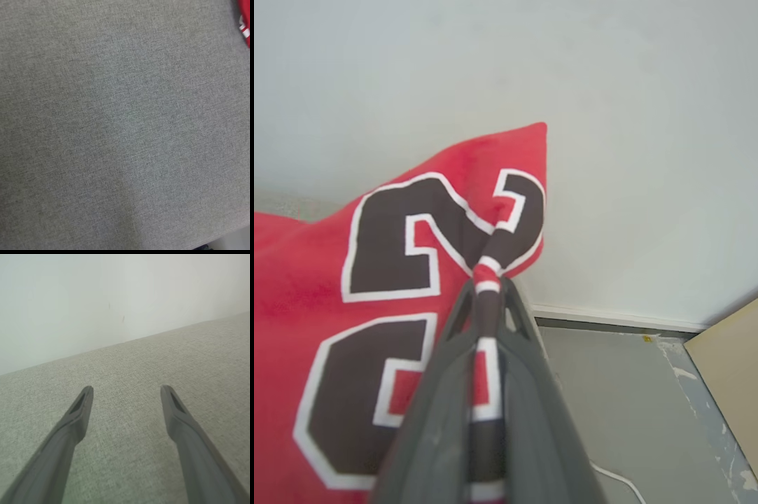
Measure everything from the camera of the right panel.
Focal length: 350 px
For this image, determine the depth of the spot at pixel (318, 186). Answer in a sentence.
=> It's roughly 372 mm from the lens.
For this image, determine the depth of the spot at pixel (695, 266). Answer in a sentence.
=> It's roughly 598 mm from the lens.
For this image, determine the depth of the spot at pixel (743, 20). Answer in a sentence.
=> It's roughly 343 mm from the lens.
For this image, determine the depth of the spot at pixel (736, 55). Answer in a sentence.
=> It's roughly 365 mm from the lens.
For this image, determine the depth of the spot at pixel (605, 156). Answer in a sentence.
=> It's roughly 415 mm from the lens.
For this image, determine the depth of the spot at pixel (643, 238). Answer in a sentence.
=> It's roughly 523 mm from the lens.
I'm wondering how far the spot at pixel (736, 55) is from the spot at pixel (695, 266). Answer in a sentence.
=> It comes to 339 mm.
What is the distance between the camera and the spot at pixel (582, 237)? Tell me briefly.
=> Maybe 498 mm.
